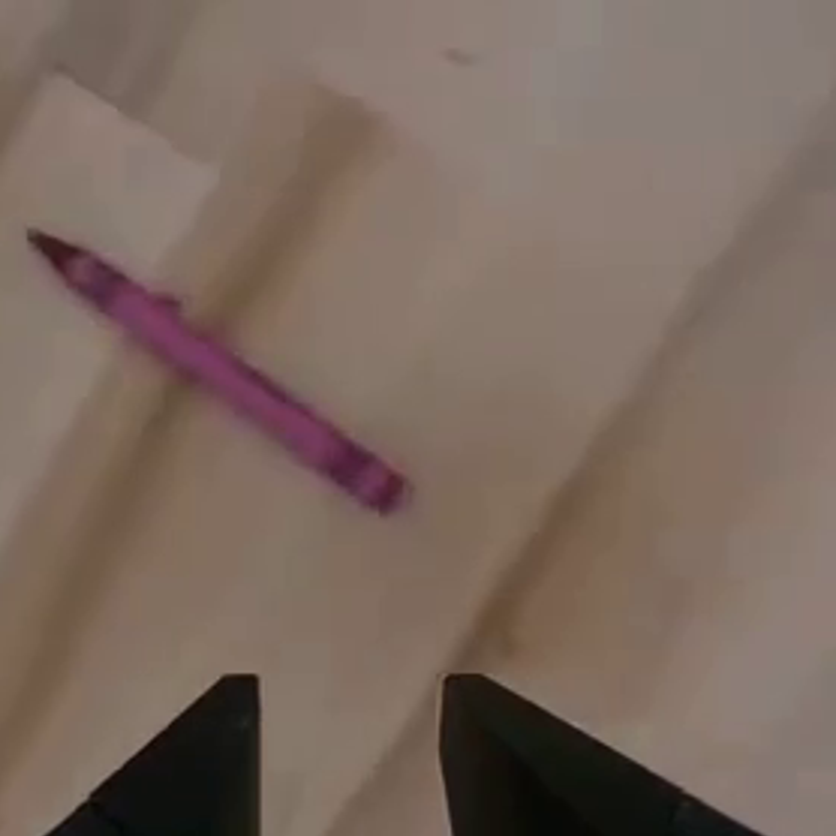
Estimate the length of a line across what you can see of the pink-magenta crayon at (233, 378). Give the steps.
Physical size ≈ 9.4 cm
Edge pixels: (32, 232), (401, 501)
Size in pixels = √((401 - 32)² + (501 - 232)²) = 457 px
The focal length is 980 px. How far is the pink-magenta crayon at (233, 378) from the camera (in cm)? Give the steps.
Distance from the camera = focal length · physical size / size in pixels = 980 · 9.4 / 457 = 20.2 cm
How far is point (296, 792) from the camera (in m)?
0.211
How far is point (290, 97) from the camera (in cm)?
19.4
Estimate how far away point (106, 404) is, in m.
0.205
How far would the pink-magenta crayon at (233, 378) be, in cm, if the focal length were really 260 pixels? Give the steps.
Distance from the camera = focal length · physical size / size in pixels = 260 · 9.4 / 457 = 5.3 cm
